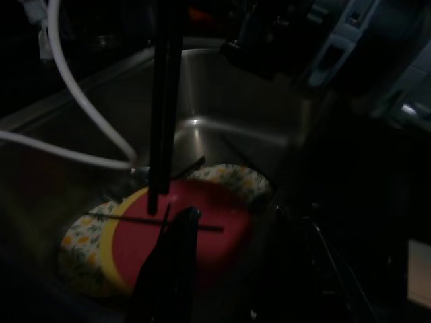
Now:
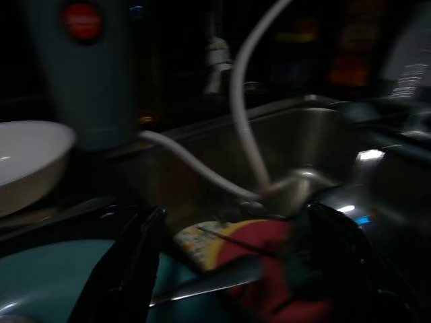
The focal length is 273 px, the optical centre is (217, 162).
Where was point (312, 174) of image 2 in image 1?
[200, 121]
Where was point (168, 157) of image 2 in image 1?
[8, 154]
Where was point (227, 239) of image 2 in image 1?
[122, 219]
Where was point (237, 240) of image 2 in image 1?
[132, 217]
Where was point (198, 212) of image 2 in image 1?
[83, 200]
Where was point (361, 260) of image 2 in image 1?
on the gripper
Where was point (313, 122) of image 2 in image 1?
[184, 66]
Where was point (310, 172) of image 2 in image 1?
[197, 119]
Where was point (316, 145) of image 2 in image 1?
[195, 89]
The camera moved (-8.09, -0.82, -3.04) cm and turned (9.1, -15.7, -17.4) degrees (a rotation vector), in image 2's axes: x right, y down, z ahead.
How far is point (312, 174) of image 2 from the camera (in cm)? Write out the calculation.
Match in image 1: (200, 121)
Lens distortion: small
Corrected for the turn = (200, 121) rotated by (-9.1, 15.7, 17.4) degrees = (281, 172)
Disparity in x = 281 - 312 = -31 px
Pixels from centre = 281 - 217 = 64 px
Depth = (focal length · move right - pixels from centre · move ahead) / disparity = (273 · (-8.09) - 64 · (-3.04)) / (-31) = (-2208.57 - (-194.56)) / (-31) = -2014.01 / (-31) = 65.0 cm
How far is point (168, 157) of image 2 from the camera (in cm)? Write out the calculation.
Match in image 1: (8, 154)
Lens distortion: small
Corrected for the turn = (8, 154) rotated by (-9.1, 15.7, 17.4) degrees = (112, 152)
Disparity in x = 112 - 168 = -56 px
Pixels from centre = 112 - 217 = -105 px
Depth = (focal length · move right - pixels from centre · move ahead) / disparity = (273 · (-8.09) - (-105) · (-3.04)) / (-56) = (-2208.57 - 319.2) / (-56) = -2527.77 / (-56) = 45.1 cm
